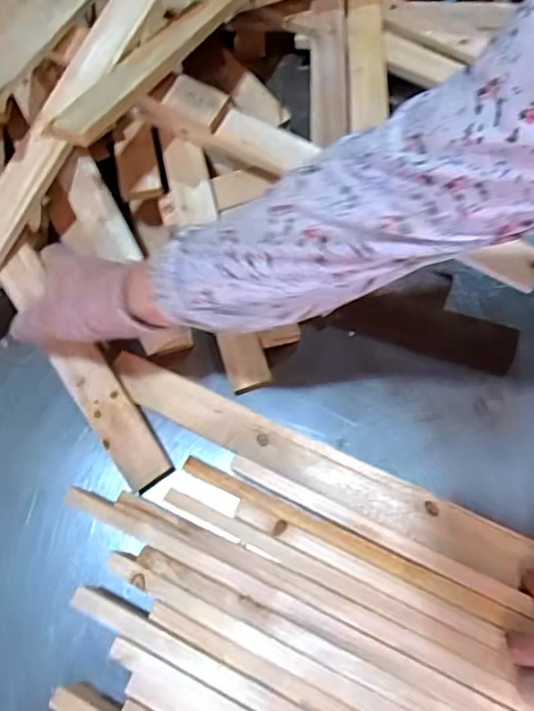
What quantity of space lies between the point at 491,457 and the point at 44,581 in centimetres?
41.5

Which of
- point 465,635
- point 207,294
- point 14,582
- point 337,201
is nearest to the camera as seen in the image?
point 337,201

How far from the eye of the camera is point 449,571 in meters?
0.432

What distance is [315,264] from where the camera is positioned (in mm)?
331

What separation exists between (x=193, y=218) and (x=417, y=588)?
381 millimetres

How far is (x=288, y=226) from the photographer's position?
0.334 m

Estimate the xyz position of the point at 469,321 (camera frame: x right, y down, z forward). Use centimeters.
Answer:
(20.5, -3.5, 53.4)

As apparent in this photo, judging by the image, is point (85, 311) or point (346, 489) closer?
point (85, 311)

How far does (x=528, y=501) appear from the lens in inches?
19.41

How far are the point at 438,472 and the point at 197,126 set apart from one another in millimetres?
406

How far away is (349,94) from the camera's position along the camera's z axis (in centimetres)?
56.9

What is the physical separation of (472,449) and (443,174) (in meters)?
0.324

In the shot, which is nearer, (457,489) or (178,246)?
(178,246)

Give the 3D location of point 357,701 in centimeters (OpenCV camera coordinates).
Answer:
(6.6, 24.4, 41.4)

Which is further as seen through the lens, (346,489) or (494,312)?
(494,312)

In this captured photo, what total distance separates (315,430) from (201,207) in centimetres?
24.6

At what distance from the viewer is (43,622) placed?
19.99 inches

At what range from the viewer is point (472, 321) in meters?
0.534

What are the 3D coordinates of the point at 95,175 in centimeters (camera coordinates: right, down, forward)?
(-16.8, -17.8, 53.6)

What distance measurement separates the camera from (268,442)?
49.7 centimetres

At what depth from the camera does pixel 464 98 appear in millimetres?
232

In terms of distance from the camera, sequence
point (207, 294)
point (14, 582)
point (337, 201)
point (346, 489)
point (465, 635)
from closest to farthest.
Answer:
point (337, 201) < point (207, 294) < point (465, 635) < point (346, 489) < point (14, 582)

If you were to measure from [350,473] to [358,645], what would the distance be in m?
0.125
